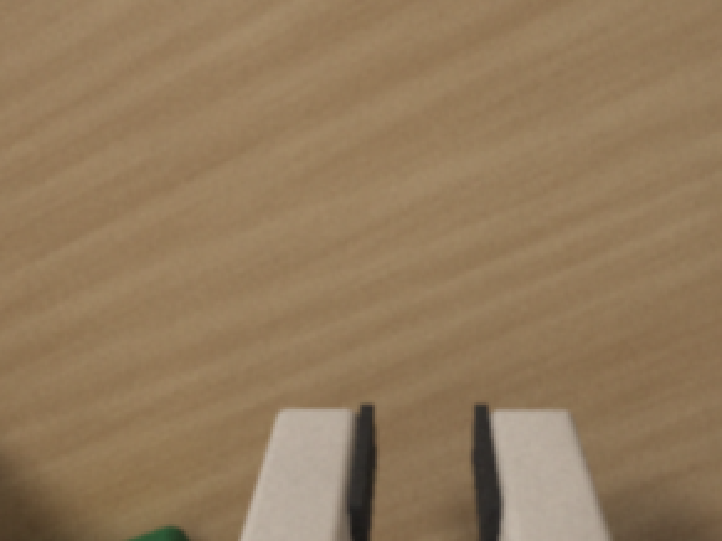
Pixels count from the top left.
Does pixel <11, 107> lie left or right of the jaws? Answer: Left
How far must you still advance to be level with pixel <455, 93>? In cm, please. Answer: 3.7 cm
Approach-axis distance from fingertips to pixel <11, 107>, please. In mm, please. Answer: 40 mm
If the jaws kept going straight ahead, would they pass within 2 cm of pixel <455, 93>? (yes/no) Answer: No
